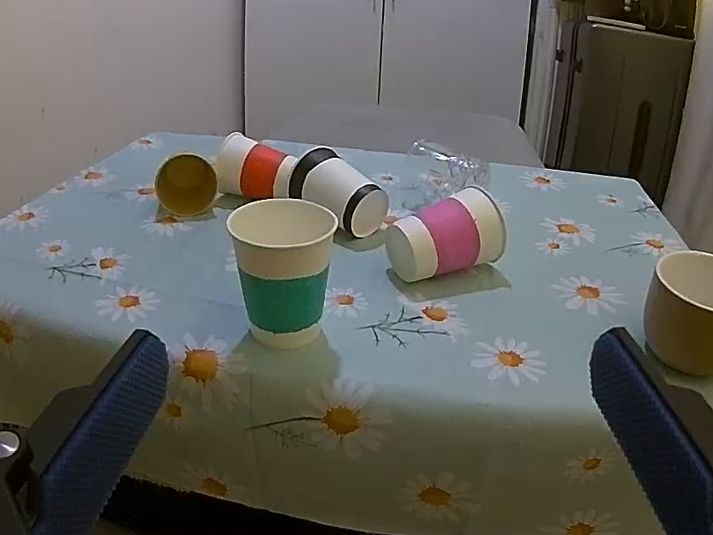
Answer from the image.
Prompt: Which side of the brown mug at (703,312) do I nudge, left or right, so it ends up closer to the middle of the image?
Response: right

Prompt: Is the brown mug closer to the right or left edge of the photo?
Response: right

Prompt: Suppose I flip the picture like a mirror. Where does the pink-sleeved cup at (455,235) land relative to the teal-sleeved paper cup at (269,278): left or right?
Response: left

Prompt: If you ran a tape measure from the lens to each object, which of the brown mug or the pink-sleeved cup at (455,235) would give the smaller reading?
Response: the brown mug

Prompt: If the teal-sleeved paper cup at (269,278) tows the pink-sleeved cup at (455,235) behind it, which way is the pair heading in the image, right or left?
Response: left

